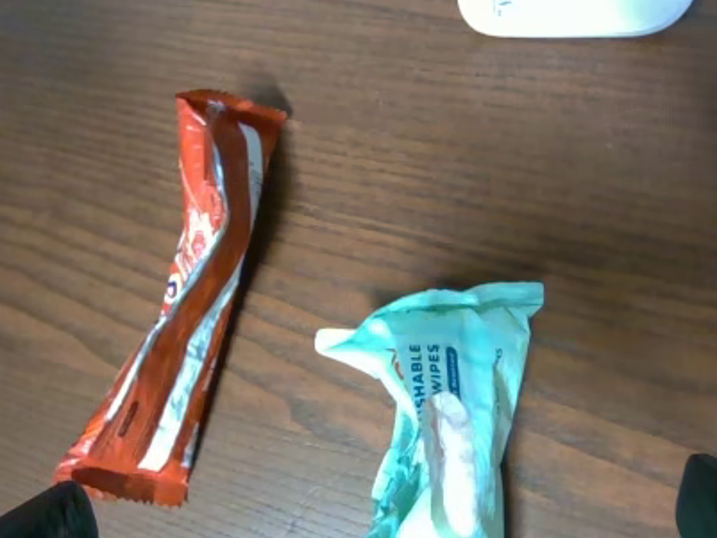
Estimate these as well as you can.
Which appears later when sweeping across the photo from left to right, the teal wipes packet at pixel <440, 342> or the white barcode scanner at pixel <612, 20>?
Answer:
the white barcode scanner
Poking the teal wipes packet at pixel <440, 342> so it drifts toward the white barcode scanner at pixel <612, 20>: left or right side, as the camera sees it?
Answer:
left
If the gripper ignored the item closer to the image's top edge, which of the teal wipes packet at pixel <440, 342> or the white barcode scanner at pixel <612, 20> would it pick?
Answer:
the teal wipes packet
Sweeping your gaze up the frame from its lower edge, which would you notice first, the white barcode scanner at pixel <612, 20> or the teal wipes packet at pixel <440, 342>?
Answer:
the teal wipes packet
